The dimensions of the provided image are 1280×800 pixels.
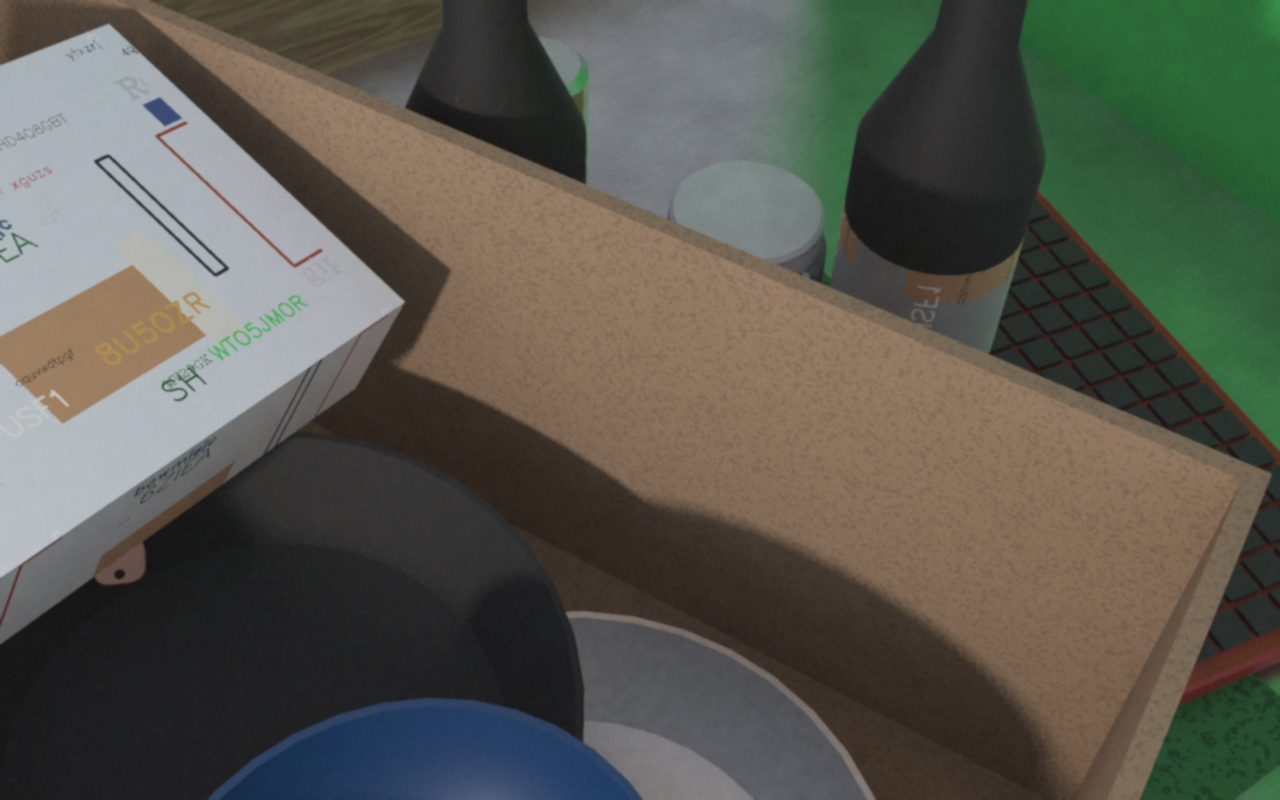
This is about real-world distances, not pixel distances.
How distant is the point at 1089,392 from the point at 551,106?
328 mm

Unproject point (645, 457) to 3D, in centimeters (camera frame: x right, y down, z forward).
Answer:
(0.2, 2.3, 61.6)

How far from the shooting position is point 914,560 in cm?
56.7

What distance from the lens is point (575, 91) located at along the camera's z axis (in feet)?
2.36

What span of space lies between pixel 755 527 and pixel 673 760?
0.10 m

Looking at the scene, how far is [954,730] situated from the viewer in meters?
0.63

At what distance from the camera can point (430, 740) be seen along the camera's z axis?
0.48 m

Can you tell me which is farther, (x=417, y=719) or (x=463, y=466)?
(x=463, y=466)

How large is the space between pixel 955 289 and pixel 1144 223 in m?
0.30

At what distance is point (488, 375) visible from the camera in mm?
637

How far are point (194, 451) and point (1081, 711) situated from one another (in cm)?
33.7

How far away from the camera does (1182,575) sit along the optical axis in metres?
0.50

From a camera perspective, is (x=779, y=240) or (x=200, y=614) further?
(x=779, y=240)

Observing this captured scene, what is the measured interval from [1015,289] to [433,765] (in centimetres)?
44.6

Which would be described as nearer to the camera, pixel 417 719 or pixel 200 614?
pixel 417 719

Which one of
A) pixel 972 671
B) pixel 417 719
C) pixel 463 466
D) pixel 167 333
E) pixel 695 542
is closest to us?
pixel 417 719

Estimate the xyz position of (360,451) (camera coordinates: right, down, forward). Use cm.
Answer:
(-11.0, 2.0, 60.0)

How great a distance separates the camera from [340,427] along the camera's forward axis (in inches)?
28.88

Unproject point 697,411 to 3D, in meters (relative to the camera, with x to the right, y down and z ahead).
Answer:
(0.022, 0.004, 0.578)

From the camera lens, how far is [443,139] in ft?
1.81

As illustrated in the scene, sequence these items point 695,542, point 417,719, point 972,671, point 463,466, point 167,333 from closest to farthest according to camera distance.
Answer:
1. point 417,719
2. point 167,333
3. point 972,671
4. point 695,542
5. point 463,466

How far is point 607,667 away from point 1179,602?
0.24 meters

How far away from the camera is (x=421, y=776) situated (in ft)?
1.60
